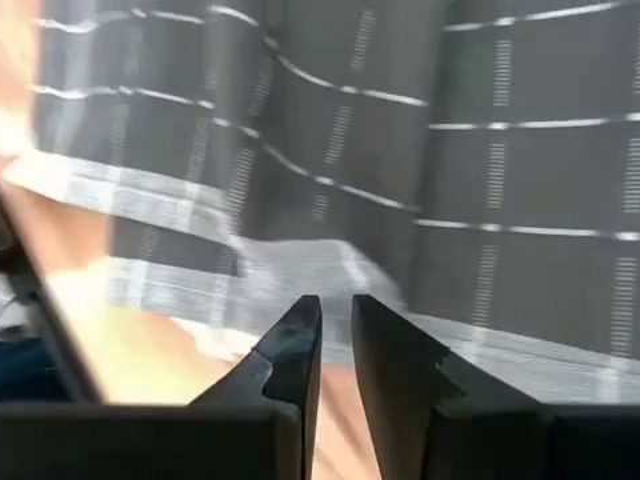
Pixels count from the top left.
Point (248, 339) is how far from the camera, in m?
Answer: 0.161 m.
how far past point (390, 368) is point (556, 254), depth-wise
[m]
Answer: 0.051 m.
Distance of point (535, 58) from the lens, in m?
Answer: 0.128 m.
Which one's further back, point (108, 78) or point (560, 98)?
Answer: Point (108, 78).
